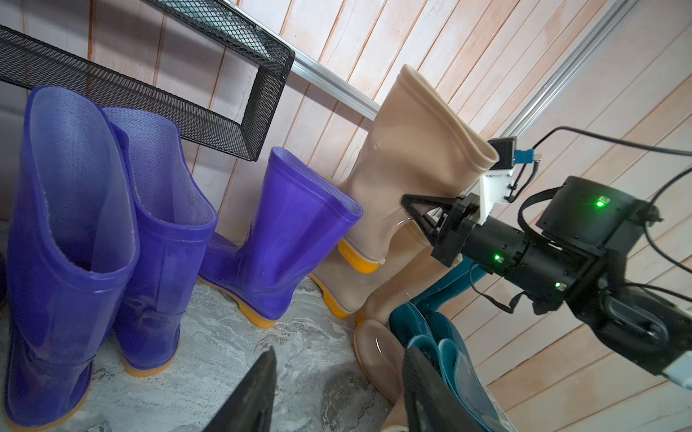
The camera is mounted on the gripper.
**Question:** Pixel (x=378, y=46) vs pixel (x=128, y=46): how much deeper into the scene is the first?
A) 139 millimetres B) 275 millimetres
**Answer:** A)

**Question:** What is the range offset of pixel (x=363, y=219) behind the beige boot at (x=411, y=149)?
A) 149 millimetres B) 82 millimetres
**Answer:** B)

**Question:** Checking: how far is the beige boot at (x=411, y=149) from pixel (x=288, y=63)?
A) 166 millimetres B) 117 millimetres
**Answer:** A)

**Question:** How far into the scene is pixel (x=550, y=181), counting from the camera?
A) 664 millimetres B) 236 millimetres C) 396 millimetres
**Answer:** A)

**Question:** Check if pixel (x=383, y=105) is closer to camera than pixel (x=204, y=296).
A) No B) Yes
**Answer:** B)

**Question:** How far apart are pixel (x=128, y=46) and pixel (x=363, y=219) in real space, point to point?
A) 568 millimetres B) 250 millimetres C) 377 millimetres D) 166 millimetres
**Answer:** C)

